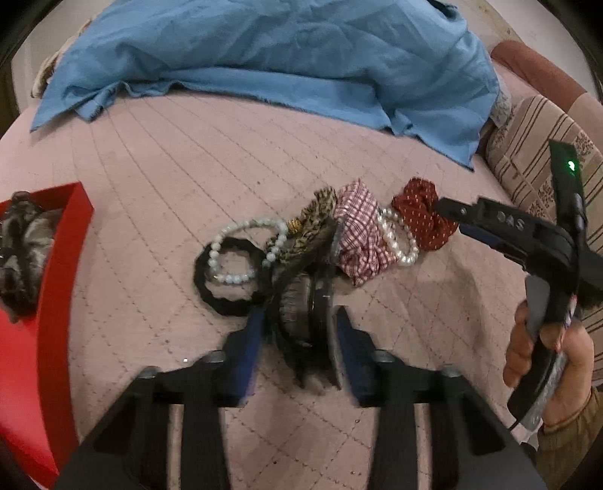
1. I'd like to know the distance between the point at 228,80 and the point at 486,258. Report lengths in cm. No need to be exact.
47 centimeters.
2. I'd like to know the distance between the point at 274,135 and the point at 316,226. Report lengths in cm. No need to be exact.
17 centimeters.
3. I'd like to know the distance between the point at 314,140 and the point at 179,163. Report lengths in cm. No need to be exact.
16 centimeters.
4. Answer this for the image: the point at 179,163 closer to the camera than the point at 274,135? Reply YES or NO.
YES.
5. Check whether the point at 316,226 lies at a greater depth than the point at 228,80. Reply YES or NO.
NO.
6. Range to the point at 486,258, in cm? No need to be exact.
25 centimeters.
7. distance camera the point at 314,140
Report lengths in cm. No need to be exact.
27 centimeters.
